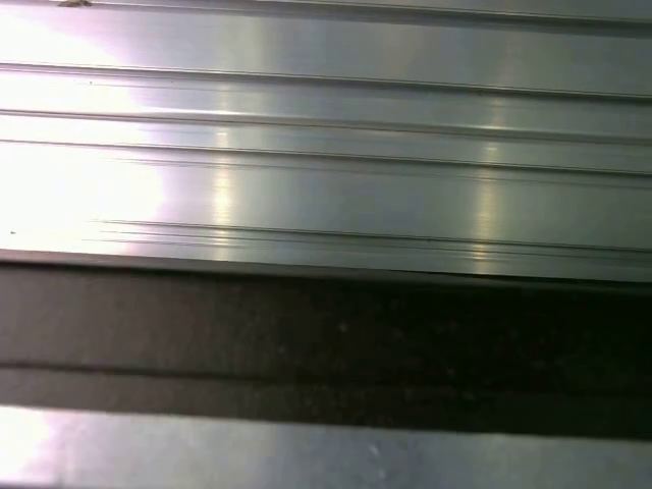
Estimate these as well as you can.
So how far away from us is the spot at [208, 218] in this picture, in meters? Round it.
about 0.24 meters
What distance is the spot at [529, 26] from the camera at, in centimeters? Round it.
about 20 centimeters
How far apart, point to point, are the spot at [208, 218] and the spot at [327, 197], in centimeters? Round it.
about 7 centimeters
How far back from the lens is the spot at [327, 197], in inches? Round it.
about 9 inches
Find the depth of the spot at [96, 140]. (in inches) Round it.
about 9 inches
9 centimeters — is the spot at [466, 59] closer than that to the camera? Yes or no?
no
